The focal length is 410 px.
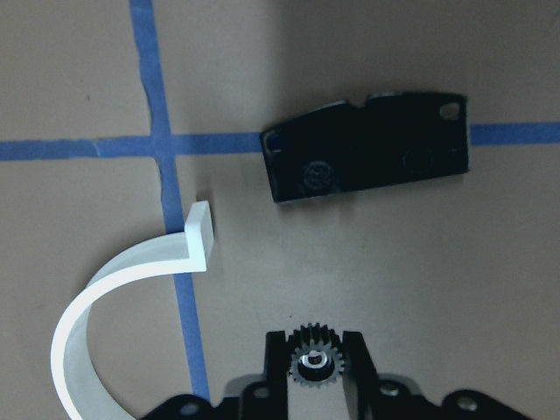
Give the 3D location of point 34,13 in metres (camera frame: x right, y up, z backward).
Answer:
(-0.104, 0.084, -0.170)

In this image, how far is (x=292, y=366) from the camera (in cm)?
15.4

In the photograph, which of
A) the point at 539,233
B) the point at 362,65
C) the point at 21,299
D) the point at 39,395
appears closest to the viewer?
the point at 362,65

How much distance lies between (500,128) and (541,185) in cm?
3.6

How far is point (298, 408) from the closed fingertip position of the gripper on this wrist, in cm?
11.0

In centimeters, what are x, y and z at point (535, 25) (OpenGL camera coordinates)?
(10.3, 7.6, -16.5)

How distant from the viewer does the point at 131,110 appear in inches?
7.24

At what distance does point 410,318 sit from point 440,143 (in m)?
0.100

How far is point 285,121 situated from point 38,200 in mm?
130

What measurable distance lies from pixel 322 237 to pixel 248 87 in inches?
3.18

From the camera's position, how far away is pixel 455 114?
0.173 m

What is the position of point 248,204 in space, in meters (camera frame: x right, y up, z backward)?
(-0.017, 0.004, -0.199)

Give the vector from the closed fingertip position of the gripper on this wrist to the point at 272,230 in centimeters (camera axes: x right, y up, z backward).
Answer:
(-1.7, 4.8, -4.4)

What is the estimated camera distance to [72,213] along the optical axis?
20.5 centimetres

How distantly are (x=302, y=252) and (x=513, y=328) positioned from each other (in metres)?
0.125

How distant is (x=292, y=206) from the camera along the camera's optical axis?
0.199 m

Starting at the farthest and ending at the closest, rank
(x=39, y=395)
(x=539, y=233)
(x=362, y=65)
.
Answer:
1. (x=39, y=395)
2. (x=539, y=233)
3. (x=362, y=65)

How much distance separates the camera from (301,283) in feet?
0.708

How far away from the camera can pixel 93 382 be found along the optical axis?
9.50 inches

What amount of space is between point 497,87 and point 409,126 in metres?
0.042

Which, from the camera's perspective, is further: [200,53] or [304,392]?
[304,392]

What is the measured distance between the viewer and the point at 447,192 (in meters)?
0.194

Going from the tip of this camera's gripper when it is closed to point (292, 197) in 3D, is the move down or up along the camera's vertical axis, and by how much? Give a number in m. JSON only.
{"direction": "up", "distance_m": 0.064}

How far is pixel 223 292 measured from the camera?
220mm

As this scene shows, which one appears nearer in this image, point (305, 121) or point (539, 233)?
point (305, 121)

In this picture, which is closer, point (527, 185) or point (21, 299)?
point (527, 185)

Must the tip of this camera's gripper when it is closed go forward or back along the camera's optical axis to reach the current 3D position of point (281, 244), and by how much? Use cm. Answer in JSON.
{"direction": "forward", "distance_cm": 4.7}
